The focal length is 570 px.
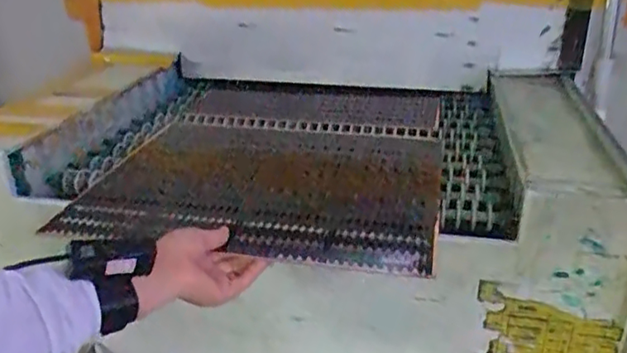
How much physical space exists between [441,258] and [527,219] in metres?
0.110

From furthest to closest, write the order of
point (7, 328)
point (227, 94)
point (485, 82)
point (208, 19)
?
1. point (208, 19)
2. point (227, 94)
3. point (485, 82)
4. point (7, 328)

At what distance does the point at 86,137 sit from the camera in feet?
3.363

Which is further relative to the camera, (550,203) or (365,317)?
(365,317)

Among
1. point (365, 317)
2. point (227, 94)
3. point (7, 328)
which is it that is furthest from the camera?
point (227, 94)

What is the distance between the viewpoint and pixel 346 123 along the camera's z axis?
3.493 ft

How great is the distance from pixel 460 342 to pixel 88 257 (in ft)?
1.575

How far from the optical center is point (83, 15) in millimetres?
1361

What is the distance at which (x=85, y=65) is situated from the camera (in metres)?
1.298

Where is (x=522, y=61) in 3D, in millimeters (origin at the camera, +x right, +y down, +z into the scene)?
(389, -214, 1072)

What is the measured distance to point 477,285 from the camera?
700 mm

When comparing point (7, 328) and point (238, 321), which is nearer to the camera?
point (7, 328)

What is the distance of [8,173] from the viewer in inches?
32.21

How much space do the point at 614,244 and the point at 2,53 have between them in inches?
51.42

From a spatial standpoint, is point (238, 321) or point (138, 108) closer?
point (238, 321)

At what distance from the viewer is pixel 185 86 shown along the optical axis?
1286 mm

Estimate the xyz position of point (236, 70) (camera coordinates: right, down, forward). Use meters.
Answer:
(-0.182, -0.252, 1.365)

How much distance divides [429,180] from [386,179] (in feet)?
0.240

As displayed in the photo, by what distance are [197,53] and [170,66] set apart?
0.079m

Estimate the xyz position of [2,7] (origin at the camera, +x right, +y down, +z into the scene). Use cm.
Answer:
(-70.8, -38.6, 131.0)

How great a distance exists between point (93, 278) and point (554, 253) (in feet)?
1.622

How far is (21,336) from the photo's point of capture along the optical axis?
45.6 centimetres

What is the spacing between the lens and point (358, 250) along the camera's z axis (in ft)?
2.237
